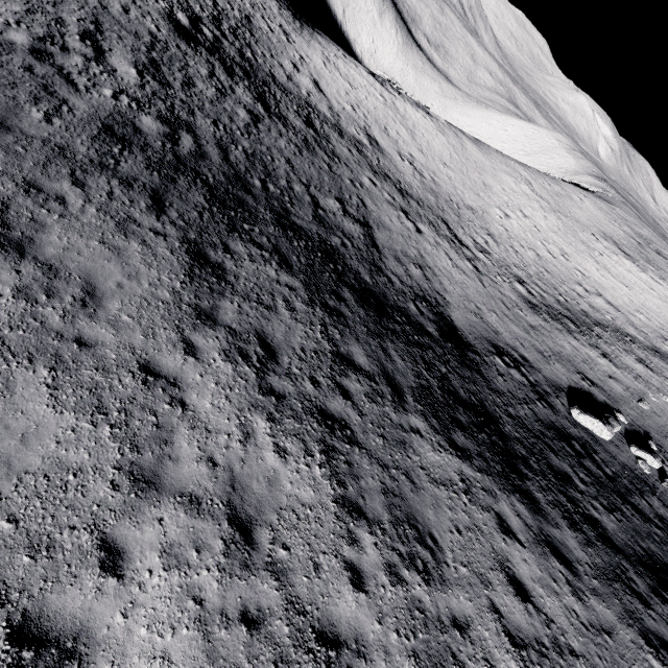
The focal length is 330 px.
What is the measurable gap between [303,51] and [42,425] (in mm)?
34309

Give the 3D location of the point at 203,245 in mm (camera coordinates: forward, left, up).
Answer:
(10156, 3983, 2682)

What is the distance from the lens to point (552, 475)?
1081cm

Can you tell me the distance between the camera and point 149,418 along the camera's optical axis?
21.2 feet

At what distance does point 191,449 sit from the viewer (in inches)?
255

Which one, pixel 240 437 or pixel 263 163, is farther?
pixel 263 163

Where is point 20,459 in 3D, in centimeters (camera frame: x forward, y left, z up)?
(519, 487, -195)

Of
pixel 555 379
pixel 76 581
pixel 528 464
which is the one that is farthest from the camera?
pixel 555 379

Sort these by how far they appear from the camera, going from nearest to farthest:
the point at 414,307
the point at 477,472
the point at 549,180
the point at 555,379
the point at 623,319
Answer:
1. the point at 477,472
2. the point at 414,307
3. the point at 555,379
4. the point at 623,319
5. the point at 549,180

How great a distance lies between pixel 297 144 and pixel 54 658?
21.2 m

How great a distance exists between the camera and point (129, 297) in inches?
308

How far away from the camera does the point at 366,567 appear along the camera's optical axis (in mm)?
6492

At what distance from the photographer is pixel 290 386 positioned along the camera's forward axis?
8.48m

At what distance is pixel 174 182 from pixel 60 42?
7.39 metres

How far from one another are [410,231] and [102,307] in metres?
17.6

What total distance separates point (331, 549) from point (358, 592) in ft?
2.74

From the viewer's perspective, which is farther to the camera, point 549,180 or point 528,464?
point 549,180

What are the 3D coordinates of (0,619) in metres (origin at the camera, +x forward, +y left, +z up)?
(4.20, 4.19, -3.59)

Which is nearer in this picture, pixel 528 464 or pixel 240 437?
pixel 240 437

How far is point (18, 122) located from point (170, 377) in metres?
8.75

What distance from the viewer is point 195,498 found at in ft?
19.6

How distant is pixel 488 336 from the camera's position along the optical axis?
53.0 ft

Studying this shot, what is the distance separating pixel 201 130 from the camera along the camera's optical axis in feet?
46.5
